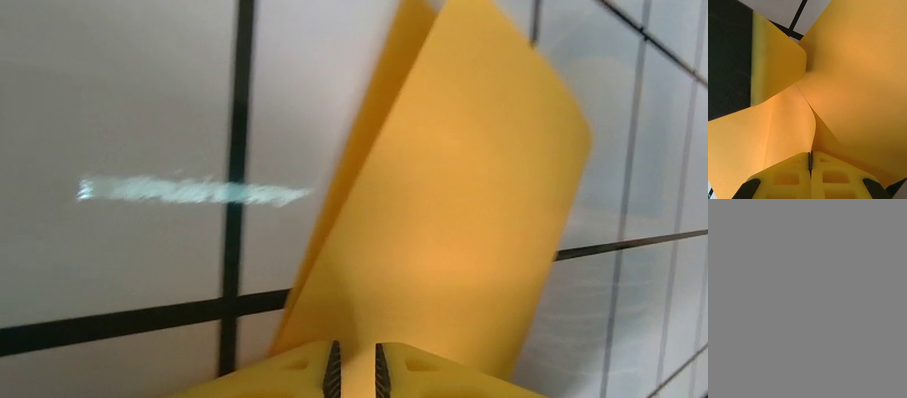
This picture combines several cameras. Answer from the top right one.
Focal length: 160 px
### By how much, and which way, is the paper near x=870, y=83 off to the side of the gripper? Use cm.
3.0 centimeters right

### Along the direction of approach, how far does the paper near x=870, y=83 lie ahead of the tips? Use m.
0.011 meters

